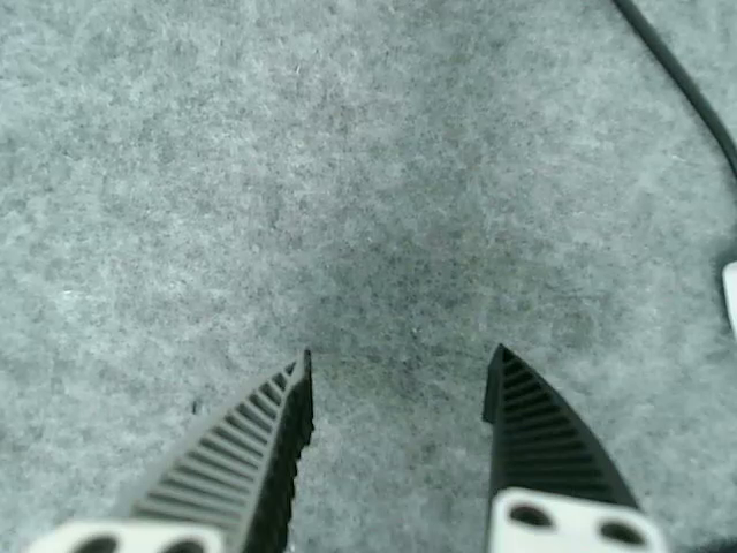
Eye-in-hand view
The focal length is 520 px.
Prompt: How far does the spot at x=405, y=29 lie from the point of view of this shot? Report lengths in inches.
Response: 7

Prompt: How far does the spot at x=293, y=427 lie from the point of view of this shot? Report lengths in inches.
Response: 4

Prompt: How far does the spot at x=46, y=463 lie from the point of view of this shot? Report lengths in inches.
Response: 6

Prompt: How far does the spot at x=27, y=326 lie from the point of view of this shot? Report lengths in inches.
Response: 6

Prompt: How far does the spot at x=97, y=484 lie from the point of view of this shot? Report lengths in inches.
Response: 6

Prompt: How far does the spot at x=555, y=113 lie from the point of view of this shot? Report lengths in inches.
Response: 7

